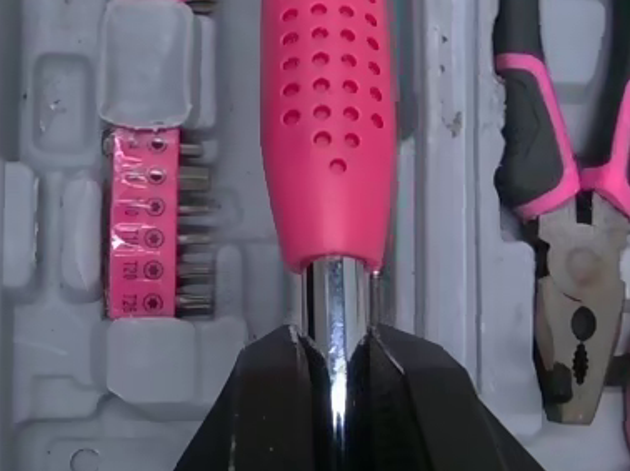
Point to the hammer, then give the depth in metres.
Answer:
(325, 74), 0.101 metres

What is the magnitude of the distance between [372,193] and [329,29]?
0.090 ft

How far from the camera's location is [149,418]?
153 millimetres

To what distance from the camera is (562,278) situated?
17.8 centimetres

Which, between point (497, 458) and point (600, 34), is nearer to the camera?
point (497, 458)

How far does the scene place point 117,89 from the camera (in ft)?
0.510

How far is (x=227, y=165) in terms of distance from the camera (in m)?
0.165

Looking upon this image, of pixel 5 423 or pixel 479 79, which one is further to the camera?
pixel 479 79

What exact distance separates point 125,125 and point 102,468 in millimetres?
83

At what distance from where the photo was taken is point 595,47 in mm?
199

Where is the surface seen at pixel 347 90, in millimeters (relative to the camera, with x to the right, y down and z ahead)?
(5, -22, 103)

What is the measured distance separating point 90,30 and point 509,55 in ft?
0.361

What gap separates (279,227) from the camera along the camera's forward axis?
9.9 cm

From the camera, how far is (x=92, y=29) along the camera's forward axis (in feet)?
0.542

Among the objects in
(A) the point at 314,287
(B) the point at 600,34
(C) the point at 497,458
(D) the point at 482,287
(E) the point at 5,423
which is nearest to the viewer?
(C) the point at 497,458

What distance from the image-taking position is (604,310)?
7.06 inches

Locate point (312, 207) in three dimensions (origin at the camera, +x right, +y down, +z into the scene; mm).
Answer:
(-1, -4, 95)
